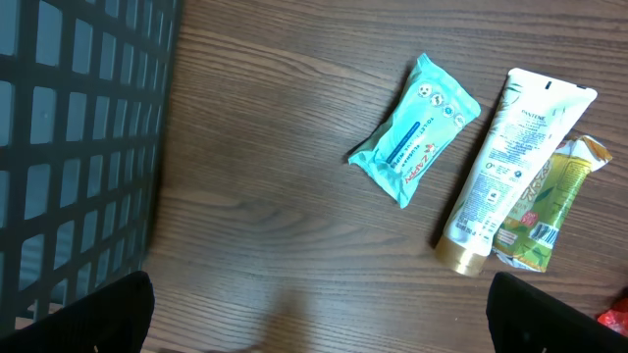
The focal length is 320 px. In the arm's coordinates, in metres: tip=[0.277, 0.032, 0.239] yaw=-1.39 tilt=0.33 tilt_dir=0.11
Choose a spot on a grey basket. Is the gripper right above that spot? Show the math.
Grey basket: pixel (88, 48)
Where the gripper would land: (308, 179)
Gap right in the picture ≈ -0.123 m
Gap up in the picture ≈ 0.092 m
Picture right, in the arm's axes = (cos(yaw), sin(yaw)) = (cos(-1.39), sin(-1.39)) = (0.180, -0.984)
Picture up, in the arm's axes = (-sin(yaw), cos(yaw)) = (0.984, 0.180)
Move = gap right × picture right + gap up × picture up = -0.123 × (0.180, -0.984) + 0.092 × (0.984, 0.180) = (0.068, 0.138) m
New position = tip + move = (0.277, 0.032) + (0.068, 0.138) = (0.345, 0.170) m
Distance to move = √(0.068² + 0.138²) = 0.154 m
Lined up (within 0.02 m)? 0.154 ≥ 0.02, so no
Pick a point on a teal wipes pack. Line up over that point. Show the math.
Teal wipes pack: pixel (437, 109)
Where the gripper would land: (308, 179)
Gap right in the picture ≈ 0.122 m
Gap up in the picture ≈ 0.073 m
Picture right, in the arm's axes = (cos(yaw), sin(yaw)) = (cos(-1.39), sin(-1.39)) = (0.180, -0.984)
Picture up, in the arm's axes = (-sin(yaw), cos(yaw)) = (0.984, 0.180)
Move = gap right × picture right + gap up × picture up = 0.122 × (0.180, -0.984) + 0.073 × (0.984, 0.180) = (0.094, -0.107) m
New position = tip + move = (0.277, 0.032) + (0.094, -0.107) = (0.371, -0.075) m
Distance to move = √(0.094² + (-0.107)²) = 0.142 m
Lined up to begin with (within 0.02 m)? 0.142 ≥ 0.02, so no
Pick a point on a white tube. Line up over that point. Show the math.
White tube: pixel (544, 103)
Where the gripper would land: (308, 179)
Gap right in the picture ≈ 0.229 m
Gap up in the picture ≈ 0.082 m
Picture right, in the arm's axes = (cos(yaw), sin(yaw)) = (cos(-1.39), sin(-1.39)) = (0.180, -0.984)
Picture up, in the arm's axes = (-sin(yaw), cos(yaw)) = (0.984, 0.180)
Move = gap right × picture right + gap up × picture up = 0.229 × (0.180, -0.984) + 0.082 × (0.984, 0.180) = (0.122, -0.211) m
New position = tip + move = (0.277, 0.032) + (0.122, -0.211) = (0.399, -0.179) m
Distance to move = √(0.122² + (-0.211)²) = 0.244 m
Lined up to begin with (within 0.02 m)? 0.244 ≥ 0.02, so no
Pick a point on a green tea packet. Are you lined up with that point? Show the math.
Green tea packet: pixel (526, 235)
Where the gripper would land: (308, 179)
Gap right in the picture ≈ 0.209 m
Gap up in the picture ≈ -0.045 m
Picture right, in the arm's axes = (cos(yaw), sin(yaw)) = (cos(-1.39), sin(-1.39)) = (0.180, -0.984)
Picture up, in the arm's axes = (-sin(yaw), cos(yaw)) = (0.984, 0.180)
Move = gap right × picture right + gap up × picture up = 0.209 × (0.180, -0.984) + (-0.045) × (0.984, 0.180) = (-0.007, -0.214) m
New position = tip + move = (0.277, 0.032) + (-0.007, -0.214) = (0.270, -0.182) m
Distance to move = √((-0.007)² + (-0.214)²) = 0.214 m
Lined up (within 0.02 m)? 0.214 ≥ 0.02, so no
